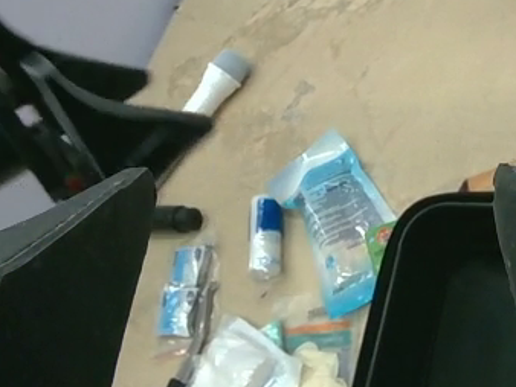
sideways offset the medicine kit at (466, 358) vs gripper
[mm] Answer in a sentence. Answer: With respect to the gripper tips, the lateral displacement of the medicine kit at (466, 358) is 103 millimeters right.
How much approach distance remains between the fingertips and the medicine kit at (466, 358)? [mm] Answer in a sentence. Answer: In the pointing direction, the distance still to close between the jaws and the medicine kit at (466, 358) is 54 millimeters.
